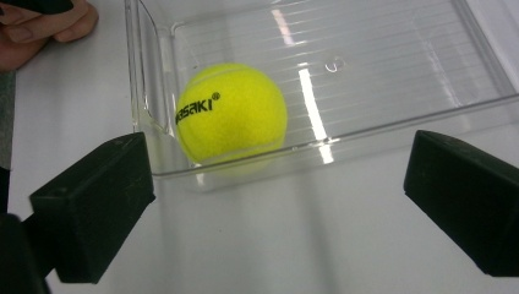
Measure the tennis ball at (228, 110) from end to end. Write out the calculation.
Actual size ≈ 5.9 cm
Endpoints: (176, 121), (282, 100)
Size in the image = sqrt((282 - 176)^2 + (121 - 100)^2) = 108 px
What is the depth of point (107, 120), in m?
0.215
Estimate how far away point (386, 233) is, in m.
0.176
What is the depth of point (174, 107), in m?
0.213
